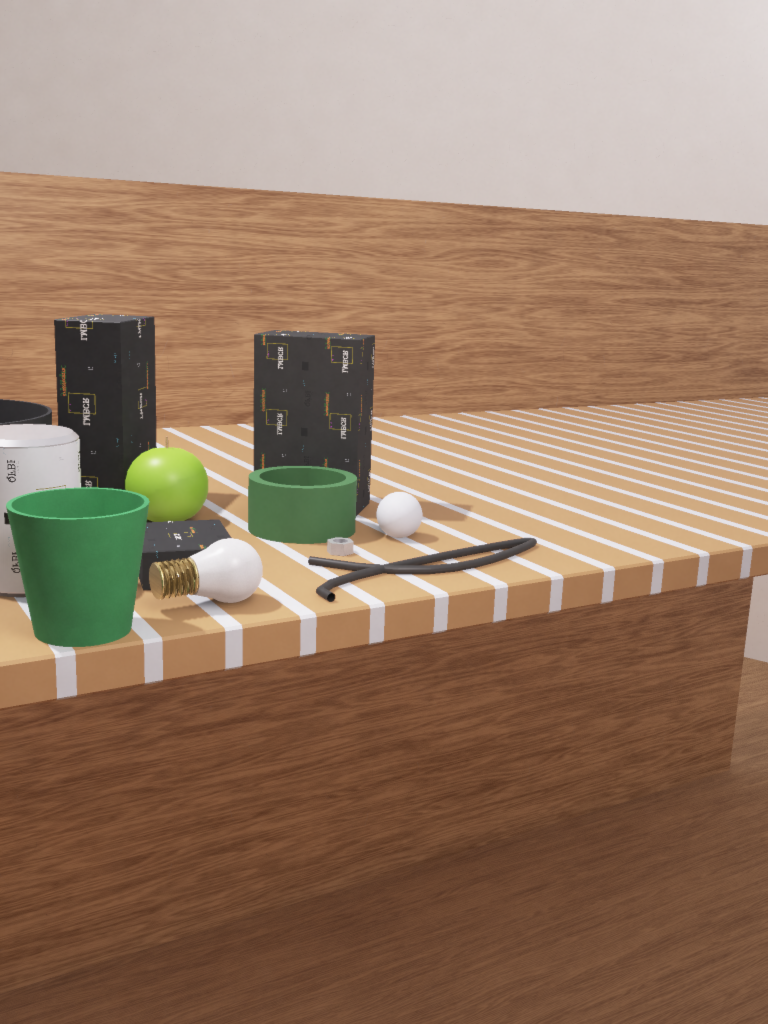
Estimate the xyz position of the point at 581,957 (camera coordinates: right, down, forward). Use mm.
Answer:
(305, 689, 1607)

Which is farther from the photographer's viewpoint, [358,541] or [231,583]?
[358,541]

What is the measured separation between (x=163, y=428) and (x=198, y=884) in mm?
719

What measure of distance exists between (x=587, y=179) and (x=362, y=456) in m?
2.192

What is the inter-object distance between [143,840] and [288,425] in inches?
33.80

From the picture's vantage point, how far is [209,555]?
0.702 metres

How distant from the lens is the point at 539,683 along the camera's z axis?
1886mm

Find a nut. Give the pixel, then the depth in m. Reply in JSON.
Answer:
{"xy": [340, 546], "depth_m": 0.842}

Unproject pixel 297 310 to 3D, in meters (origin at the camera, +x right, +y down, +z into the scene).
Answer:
(-0.123, -0.287, 1.481)

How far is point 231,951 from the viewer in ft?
5.221

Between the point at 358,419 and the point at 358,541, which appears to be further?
the point at 358,419

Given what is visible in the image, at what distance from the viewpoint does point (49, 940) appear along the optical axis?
1.505m

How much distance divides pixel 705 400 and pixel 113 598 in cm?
153.3

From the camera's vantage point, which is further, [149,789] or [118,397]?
[149,789]

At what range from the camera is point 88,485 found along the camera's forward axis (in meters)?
0.940

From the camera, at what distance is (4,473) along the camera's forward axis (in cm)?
69.2

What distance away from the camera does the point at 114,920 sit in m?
1.551

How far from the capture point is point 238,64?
3517 millimetres
